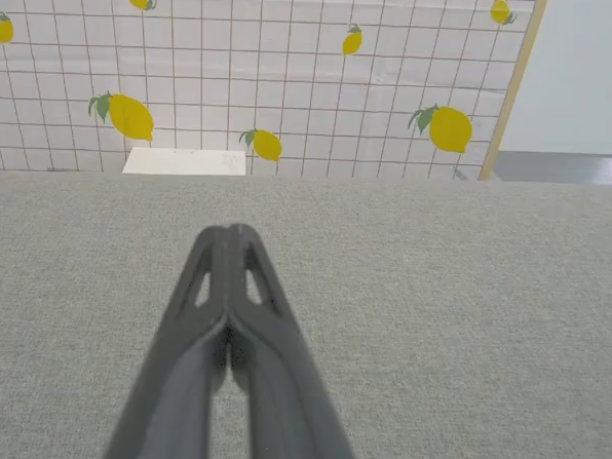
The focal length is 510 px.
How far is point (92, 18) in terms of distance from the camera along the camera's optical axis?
2.539 feet

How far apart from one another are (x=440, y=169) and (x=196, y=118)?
18.52 inches

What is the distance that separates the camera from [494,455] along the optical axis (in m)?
0.242

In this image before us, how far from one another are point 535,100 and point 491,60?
0.306 m

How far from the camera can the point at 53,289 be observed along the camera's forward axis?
11.41 inches

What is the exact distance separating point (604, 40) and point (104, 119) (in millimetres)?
999

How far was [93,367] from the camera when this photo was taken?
0.245 metres

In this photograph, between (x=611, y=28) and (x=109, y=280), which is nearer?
(x=109, y=280)

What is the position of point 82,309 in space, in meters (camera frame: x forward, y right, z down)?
(0.277, -0.129, 0.047)

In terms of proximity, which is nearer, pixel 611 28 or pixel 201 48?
pixel 201 48

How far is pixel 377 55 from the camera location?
87.8 centimetres

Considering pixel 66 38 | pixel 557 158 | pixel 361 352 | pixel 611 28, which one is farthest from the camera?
pixel 557 158

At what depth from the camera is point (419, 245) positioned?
0.370 meters

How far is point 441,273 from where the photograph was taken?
1.134 feet

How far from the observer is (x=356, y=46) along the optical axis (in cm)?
86.3

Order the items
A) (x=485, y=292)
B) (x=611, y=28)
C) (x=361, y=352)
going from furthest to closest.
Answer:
(x=611, y=28), (x=485, y=292), (x=361, y=352)

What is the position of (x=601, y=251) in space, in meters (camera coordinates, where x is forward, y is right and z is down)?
(0.391, 0.200, 0.014)

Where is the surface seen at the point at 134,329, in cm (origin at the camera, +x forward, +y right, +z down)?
(26.9, -9.5, 5.5)

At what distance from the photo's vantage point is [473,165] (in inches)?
40.08

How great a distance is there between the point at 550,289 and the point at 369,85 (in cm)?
63.3

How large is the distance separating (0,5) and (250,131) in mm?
476

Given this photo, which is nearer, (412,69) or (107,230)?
(107,230)

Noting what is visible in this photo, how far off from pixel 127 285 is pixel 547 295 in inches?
10.07
